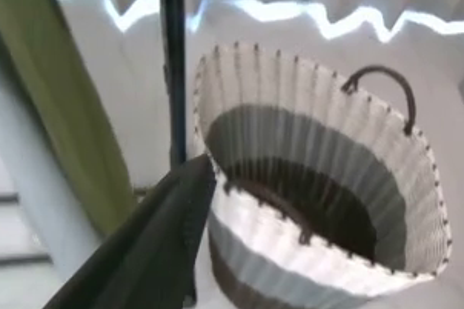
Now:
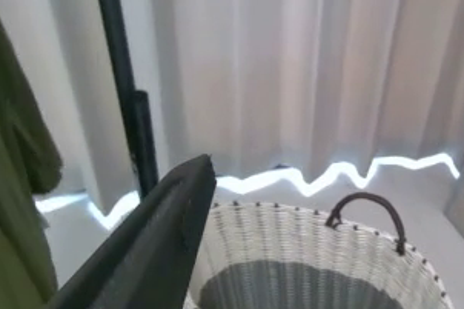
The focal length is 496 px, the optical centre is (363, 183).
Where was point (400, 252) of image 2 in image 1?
[406, 133]
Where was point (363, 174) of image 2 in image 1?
[389, 26]
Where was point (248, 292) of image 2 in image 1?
[254, 133]
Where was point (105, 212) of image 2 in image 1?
[120, 12]
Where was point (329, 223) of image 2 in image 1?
[345, 88]
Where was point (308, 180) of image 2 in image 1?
[331, 19]
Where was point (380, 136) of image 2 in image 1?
out of view
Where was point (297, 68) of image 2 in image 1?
out of view
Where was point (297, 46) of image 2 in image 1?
out of view
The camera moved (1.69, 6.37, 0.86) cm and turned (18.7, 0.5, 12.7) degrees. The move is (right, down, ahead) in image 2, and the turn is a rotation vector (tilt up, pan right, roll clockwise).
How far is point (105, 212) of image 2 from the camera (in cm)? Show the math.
In image 1: (120, 12)
Lens distortion: small
Corrected for the turn = (120, 12) rotated by (-18.7, -0.5, -12.7) degrees = (111, 234)
Parallax in y = 234 − 212 = 22 px
Pixels from centre = 234 − 183 = 51 px
Depth = (focal length × move down − pixels from centre × move ahead) / parallax = (496 × 6.37 − 51 × 0.86) / 22 = (3159.52 − 43.86) / 22 = 3115.66 / 22 = 141.6 cm
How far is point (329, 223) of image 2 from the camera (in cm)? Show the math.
In image 1: (345, 88)
Lens distortion: small
Corrected for the turn = (345, 88) rotated by (-18.7, -0.5, -12.7) degrees = (338, 257)
Parallax in y = 257 − 223 = 34 px
Pixels from centre = 257 − 183 = 74 px
Depth = (focal length × move down − pixels from centre × move ahead) / parallax = (496 × 6.37 − 74 × 0.86) / 34 = (3159.52 − 63.64) / 34 = 3095.88 / 34 = 91.1 cm
